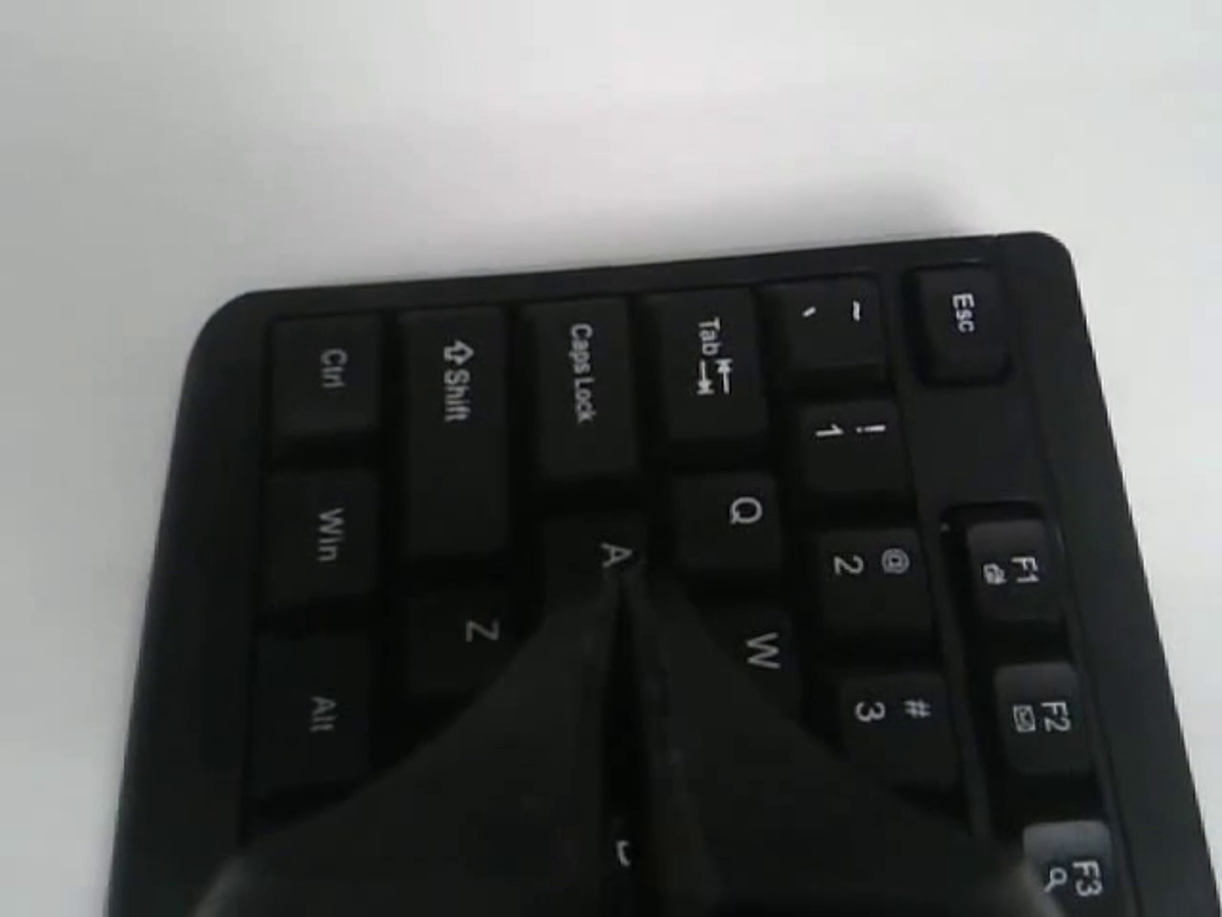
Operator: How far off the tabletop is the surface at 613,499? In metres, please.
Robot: 0.016
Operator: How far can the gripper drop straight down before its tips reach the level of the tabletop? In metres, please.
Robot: 0.022
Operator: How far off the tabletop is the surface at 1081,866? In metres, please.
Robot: 0.018
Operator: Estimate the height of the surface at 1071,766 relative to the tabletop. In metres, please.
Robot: 0.018
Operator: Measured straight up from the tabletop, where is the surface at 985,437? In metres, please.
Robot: 0.016
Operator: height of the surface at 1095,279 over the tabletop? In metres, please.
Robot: 0.000
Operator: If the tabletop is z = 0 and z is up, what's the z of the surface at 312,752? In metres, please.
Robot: 0.016
